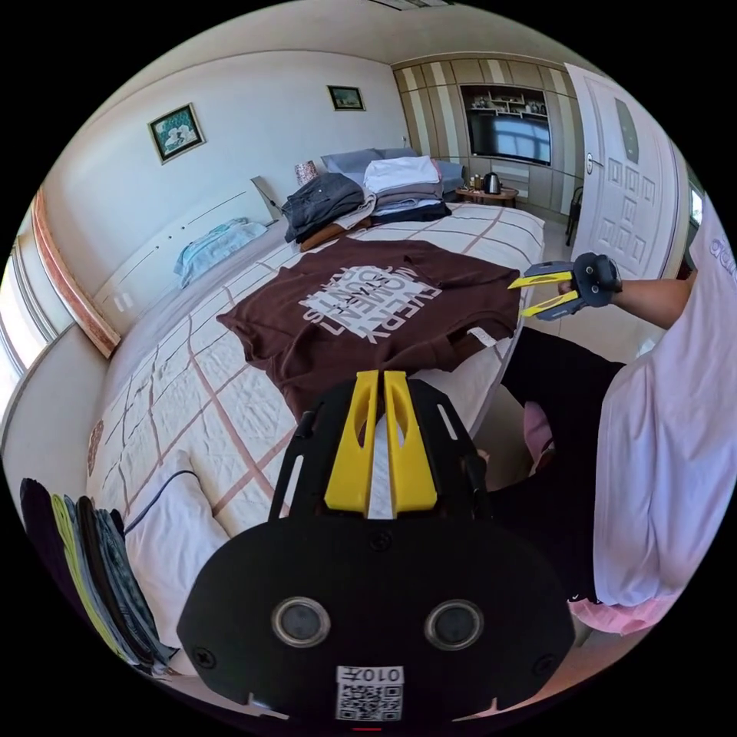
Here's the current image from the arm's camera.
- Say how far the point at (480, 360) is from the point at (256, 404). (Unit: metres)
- About 0.391 m
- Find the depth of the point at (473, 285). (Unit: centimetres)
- About 40.9 cm
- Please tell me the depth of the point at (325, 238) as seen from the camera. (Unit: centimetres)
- About 76.3 cm
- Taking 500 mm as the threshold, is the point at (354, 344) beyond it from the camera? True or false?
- False
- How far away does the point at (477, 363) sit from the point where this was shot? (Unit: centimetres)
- About 33.8 cm
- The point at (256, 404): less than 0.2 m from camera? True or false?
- False
